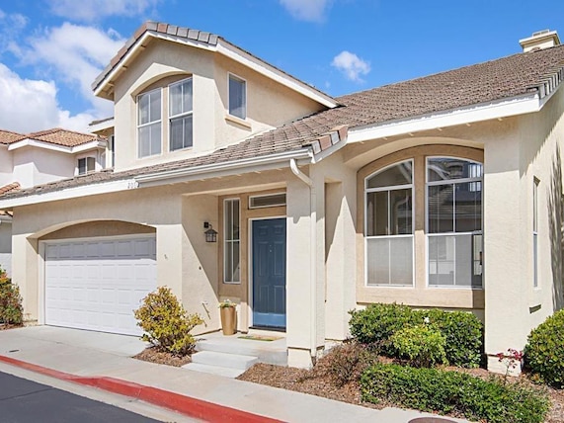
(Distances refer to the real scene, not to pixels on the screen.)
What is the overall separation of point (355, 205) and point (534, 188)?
329 centimetres

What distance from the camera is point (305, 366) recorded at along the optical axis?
8731 millimetres

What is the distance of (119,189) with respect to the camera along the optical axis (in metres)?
11.8

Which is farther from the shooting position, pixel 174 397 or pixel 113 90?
pixel 113 90

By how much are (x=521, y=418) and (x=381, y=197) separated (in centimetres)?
507

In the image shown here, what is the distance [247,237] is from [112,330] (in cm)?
468

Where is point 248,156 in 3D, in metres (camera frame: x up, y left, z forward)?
(0.98, 0.60, 9.29)

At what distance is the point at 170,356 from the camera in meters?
10.1

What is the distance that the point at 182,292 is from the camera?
35.7 ft

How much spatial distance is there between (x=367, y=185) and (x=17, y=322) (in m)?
10.9

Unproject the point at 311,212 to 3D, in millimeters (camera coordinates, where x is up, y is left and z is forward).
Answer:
(-25, -506, 8904)

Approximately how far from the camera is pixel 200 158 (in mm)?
11060

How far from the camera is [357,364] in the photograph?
7.91 metres

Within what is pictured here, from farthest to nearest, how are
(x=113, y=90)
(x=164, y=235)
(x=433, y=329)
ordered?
(x=113, y=90)
(x=164, y=235)
(x=433, y=329)

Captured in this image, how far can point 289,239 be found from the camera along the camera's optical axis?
9.09 m

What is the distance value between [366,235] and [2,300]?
36.1ft

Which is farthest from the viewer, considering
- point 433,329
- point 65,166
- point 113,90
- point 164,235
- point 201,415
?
point 65,166

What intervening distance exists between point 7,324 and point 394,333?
11.4 meters

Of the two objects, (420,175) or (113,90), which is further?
(113,90)

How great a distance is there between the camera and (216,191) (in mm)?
10572

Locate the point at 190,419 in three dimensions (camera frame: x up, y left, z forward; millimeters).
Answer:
(-2827, 1250, 7062)

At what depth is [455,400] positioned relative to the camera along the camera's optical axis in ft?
21.8

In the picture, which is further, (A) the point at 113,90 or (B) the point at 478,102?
(A) the point at 113,90
